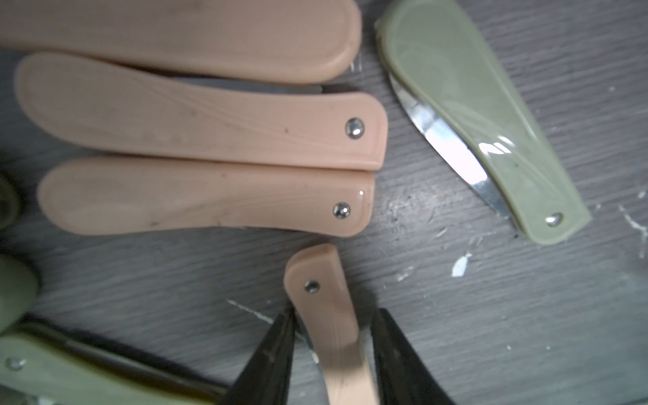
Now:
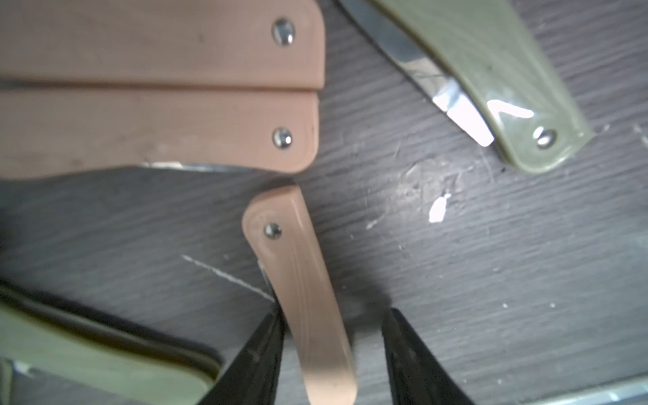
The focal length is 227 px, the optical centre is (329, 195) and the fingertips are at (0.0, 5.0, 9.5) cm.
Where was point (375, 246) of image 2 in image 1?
[403, 295]
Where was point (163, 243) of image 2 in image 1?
[211, 288]
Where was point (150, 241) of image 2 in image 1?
[199, 287]
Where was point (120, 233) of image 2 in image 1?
[172, 278]
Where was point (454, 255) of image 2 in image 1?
[470, 304]
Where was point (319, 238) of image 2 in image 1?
[354, 290]
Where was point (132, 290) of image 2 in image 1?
[174, 330]
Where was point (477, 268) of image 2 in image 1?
[488, 316]
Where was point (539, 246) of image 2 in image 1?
[540, 298]
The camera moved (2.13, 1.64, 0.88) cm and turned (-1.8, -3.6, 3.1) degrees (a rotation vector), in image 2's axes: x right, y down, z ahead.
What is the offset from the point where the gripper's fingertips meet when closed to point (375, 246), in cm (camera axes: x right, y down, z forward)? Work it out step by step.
In image 1: (403, 295)
Lens distortion: small
With the camera's turn undone = (403, 295) rotated by (1.8, 3.6, -3.1) degrees = (423, 284)
Disparity in x = 423 - 375 = 48 px
Pixels from centre = 423 - 329 = 94 px
Depth = (focal length * move right - pixels from centre * move ahead) / disparity = (227 * 2.13 - 94 * 0.88) / 48 = (483.51 - 82.72) / 48 = 400.79 / 48 = 8.3 cm
Right of the camera = (x - centre x) * depth / focal length = (375 - 329) * 8.3 / 227 = 1.7 cm
Down from the camera = (y - centre y) * depth / focal length = (246 - 195) * 8.3 / 227 = 1.9 cm
Offset = (right, down, depth) - fingertips = (1.7, 1.9, 8.3) - (0.0, 5.0, 9.5) = (1.7, -3.1, -1.2) cm
Would closing now pinch that exact spot? no
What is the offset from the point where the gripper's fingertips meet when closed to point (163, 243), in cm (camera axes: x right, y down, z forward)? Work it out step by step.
In image 1: (211, 288)
Lens distortion: small
With the camera's turn undone = (211, 288) rotated by (1.8, 3.6, -3.1) degrees = (235, 283)
Disparity in x = 235 - 163 = 72 px
Pixels from centre = 235 - 329 = -94 px
Depth = (focal length * move right - pixels from centre * move ahead) / disparity = (227 * 2.13 - (-94) * 0.88) / 72 = (483.51 - (-82.72)) / 72 = 566.23 / 72 = 7.9 cm
Right of the camera = (x - centre x) * depth / focal length = (163 - 329) * 7.9 / 227 = -5.8 cm
Down from the camera = (y - centre y) * depth / focal length = (243 - 195) * 7.9 / 227 = 1.7 cm
Offset = (right, down, depth) - fingertips = (-5.8, 1.7, 7.9) - (0.0, 5.0, 9.5) = (-5.8, -3.3, -1.6) cm
Would closing now pinch that exact spot? no
